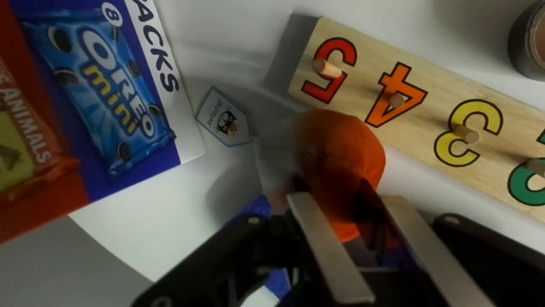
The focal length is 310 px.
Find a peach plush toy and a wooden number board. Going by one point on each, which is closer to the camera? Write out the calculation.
Peach plush toy: pixel (346, 136), depth ≈ 15.2 cm
Wooden number board: pixel (408, 115), depth ≈ 19.6 cm
Comparison: 15.2 < 19.6
Answer: peach plush toy
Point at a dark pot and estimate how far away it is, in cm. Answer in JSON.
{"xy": [527, 47], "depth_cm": 15.7}
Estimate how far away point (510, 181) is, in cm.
18.5
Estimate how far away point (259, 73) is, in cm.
23.2
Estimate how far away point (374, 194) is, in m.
0.147
